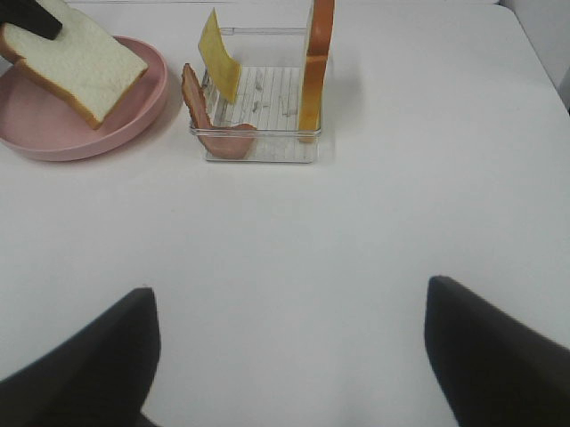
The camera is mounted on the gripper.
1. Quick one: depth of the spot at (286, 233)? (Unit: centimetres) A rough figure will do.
~41 centimetres
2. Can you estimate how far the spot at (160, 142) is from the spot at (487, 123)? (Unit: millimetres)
~364 millimetres
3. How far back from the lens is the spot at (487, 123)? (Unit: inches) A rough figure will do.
~20 inches
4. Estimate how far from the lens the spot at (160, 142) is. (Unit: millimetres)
~494 millimetres
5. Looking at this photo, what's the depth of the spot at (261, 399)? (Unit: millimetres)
~321 millimetres
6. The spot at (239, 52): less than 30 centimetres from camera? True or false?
false
